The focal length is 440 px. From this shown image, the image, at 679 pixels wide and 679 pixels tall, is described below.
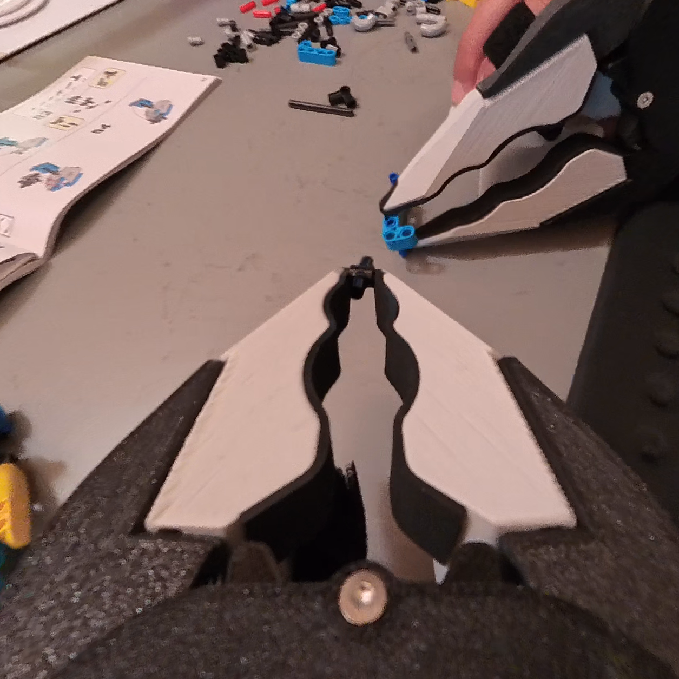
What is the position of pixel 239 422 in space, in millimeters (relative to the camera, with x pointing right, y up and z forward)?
(-18, -15, 82)

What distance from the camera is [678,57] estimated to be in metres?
0.145

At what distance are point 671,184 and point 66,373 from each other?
0.305m

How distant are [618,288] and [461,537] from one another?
0.162 m

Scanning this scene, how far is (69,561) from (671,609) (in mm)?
78

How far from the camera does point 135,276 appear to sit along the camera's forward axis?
0.238 metres

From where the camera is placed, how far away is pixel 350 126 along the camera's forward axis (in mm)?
280

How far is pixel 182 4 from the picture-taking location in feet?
1.292

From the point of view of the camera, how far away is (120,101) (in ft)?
1.046

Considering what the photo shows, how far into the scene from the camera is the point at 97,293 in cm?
23.6

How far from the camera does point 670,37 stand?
14.1 cm

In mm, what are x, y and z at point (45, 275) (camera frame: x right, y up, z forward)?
(-158, 36, 247)

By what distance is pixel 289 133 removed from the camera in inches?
11.16

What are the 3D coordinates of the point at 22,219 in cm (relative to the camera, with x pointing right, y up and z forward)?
(-17.6, 6.8, 25.4)

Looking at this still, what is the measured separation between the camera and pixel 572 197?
0.618 feet
